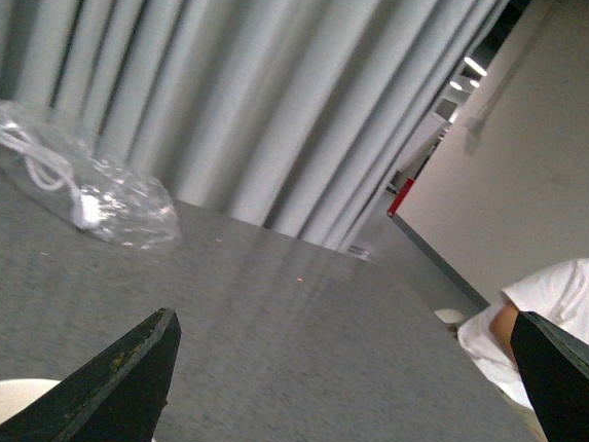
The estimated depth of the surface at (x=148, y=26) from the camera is 0.478 metres.
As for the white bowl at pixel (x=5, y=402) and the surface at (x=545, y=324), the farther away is the white bowl at pixel (x=5, y=402).
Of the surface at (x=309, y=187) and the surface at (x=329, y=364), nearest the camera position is the surface at (x=329, y=364).
